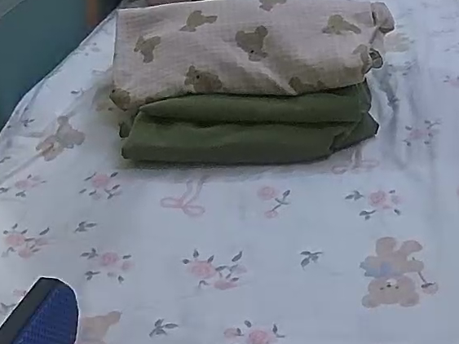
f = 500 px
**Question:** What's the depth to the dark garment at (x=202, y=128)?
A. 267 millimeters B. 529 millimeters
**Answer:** B

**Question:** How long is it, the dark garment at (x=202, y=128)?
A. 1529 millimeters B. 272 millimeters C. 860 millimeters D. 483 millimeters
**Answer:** B

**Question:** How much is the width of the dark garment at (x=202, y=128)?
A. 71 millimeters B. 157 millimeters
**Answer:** A

